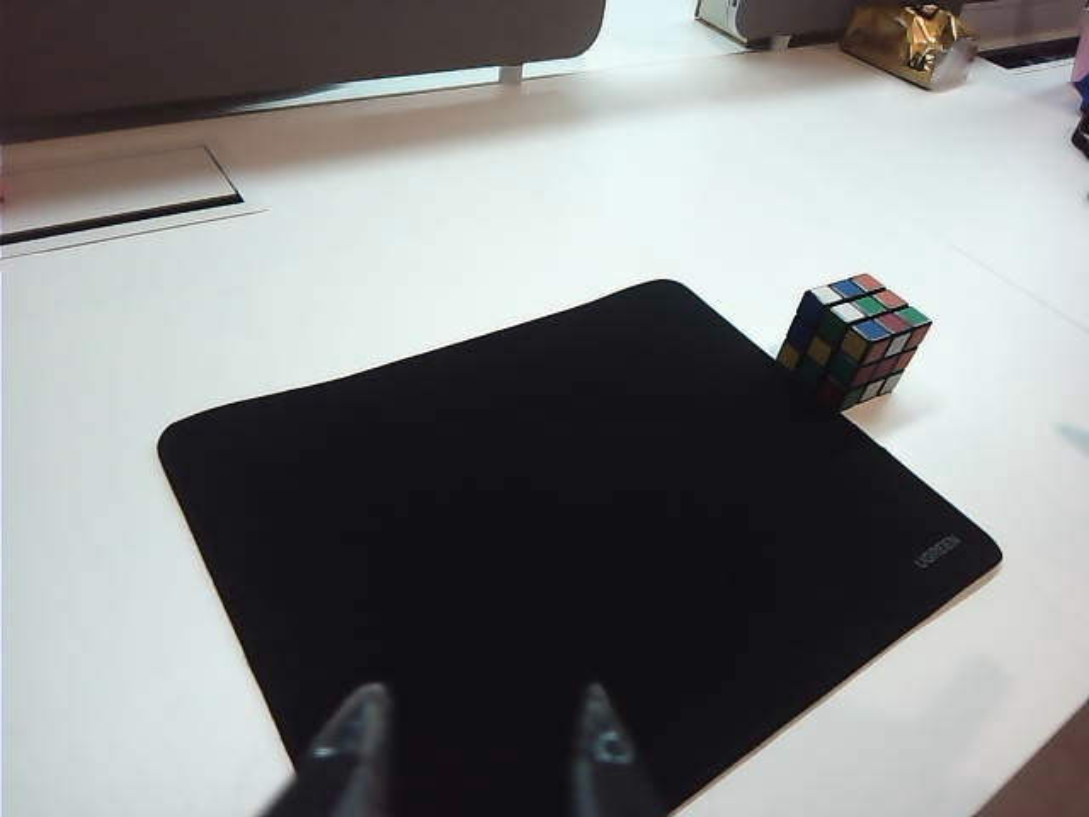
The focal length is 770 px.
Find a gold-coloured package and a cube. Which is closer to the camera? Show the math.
Gold-coloured package: pixel (921, 43), depth: about 96.7 cm
Cube: pixel (853, 341), depth: about 46.7 cm
Compare the depths: 46.7 < 96.7
Answer: cube
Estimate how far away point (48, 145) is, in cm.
59.0
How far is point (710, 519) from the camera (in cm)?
41.1
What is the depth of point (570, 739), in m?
0.318
